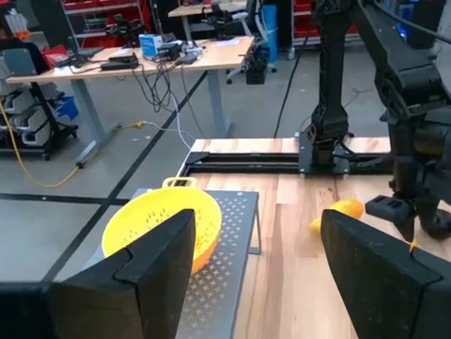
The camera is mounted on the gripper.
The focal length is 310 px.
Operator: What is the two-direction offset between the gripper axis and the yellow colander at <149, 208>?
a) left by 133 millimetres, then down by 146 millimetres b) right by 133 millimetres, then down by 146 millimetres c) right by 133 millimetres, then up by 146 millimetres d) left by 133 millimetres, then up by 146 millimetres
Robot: a
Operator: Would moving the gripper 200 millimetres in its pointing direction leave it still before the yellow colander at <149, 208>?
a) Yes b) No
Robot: a
